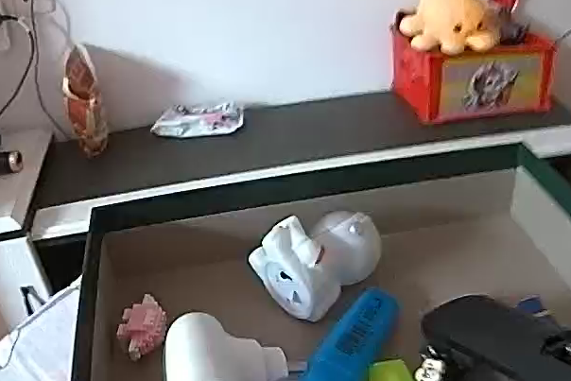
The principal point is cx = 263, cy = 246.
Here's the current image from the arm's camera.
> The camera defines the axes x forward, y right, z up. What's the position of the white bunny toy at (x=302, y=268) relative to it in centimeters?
(29.8, 2.5, -1.6)
